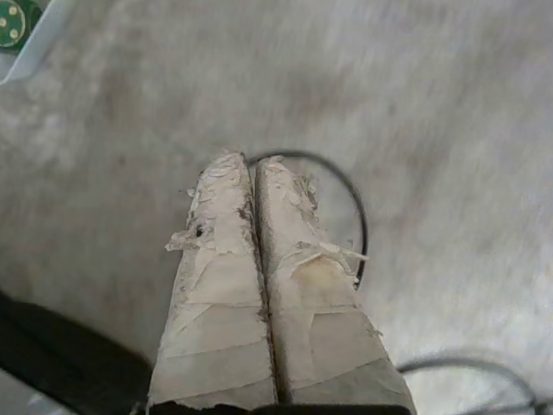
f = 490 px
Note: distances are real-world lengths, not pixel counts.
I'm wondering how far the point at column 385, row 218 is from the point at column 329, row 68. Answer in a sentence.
Between the point at column 329, row 68 and the point at column 385, row 218, the distance is 18 cm.
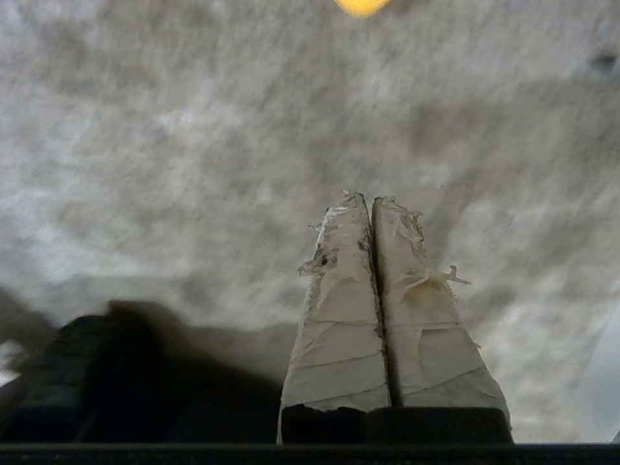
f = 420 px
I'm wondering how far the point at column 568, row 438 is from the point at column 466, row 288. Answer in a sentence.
Between the point at column 466, row 288 and the point at column 568, row 438, the distance is 26 cm.
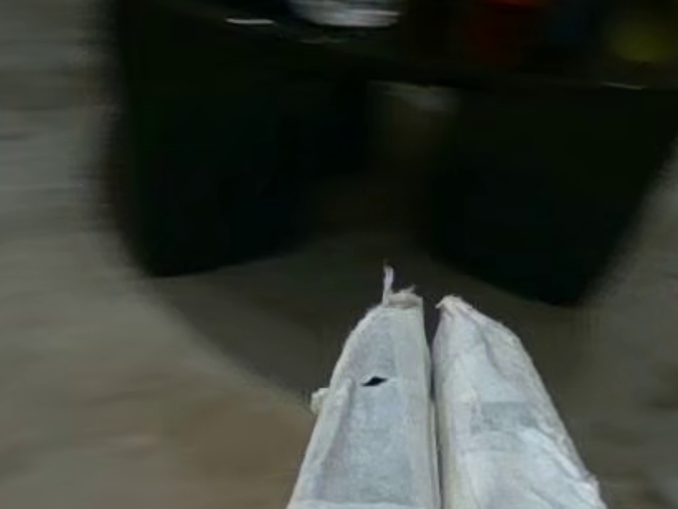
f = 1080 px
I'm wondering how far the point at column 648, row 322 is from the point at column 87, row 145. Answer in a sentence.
Between the point at column 87, row 145 and the point at column 648, row 322, the distance is 79 cm.
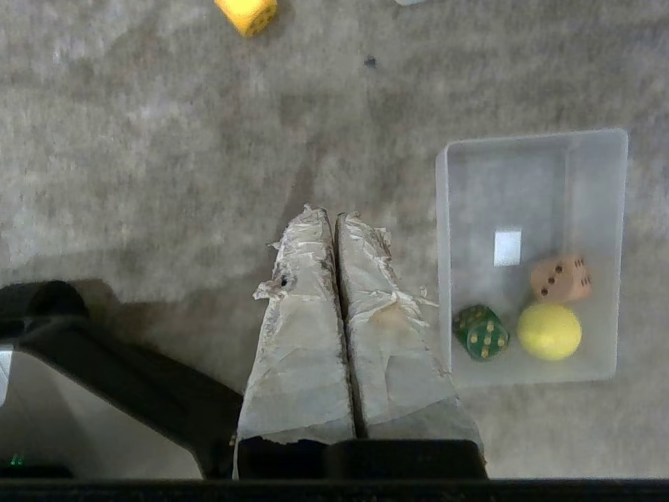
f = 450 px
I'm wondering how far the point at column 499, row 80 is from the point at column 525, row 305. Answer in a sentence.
Between the point at column 525, row 305 and the point at column 499, row 80, the distance is 27 cm.
